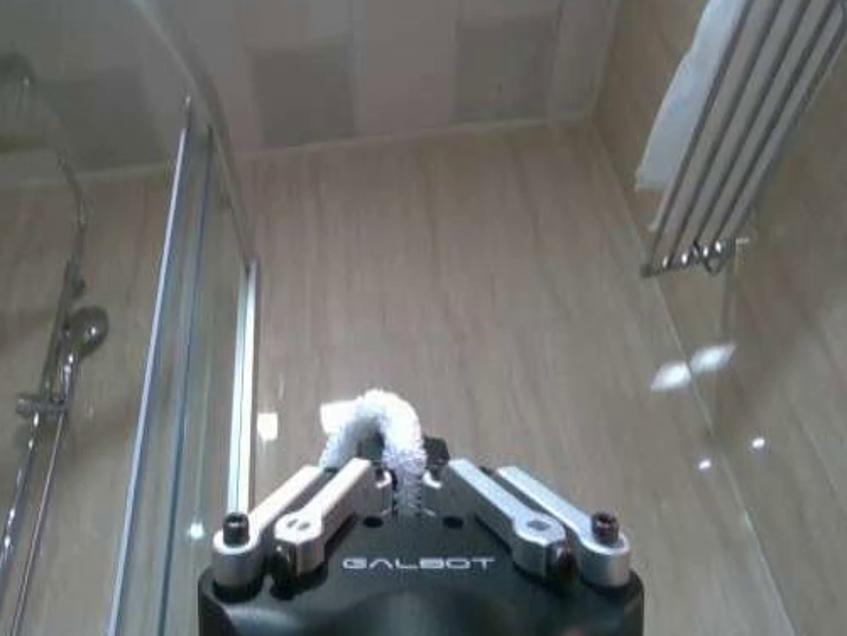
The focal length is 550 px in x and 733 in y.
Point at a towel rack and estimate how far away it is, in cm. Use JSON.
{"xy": [793, 26], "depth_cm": 77.0}
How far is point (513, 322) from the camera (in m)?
1.37
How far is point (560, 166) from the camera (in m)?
1.59
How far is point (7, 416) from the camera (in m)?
1.26
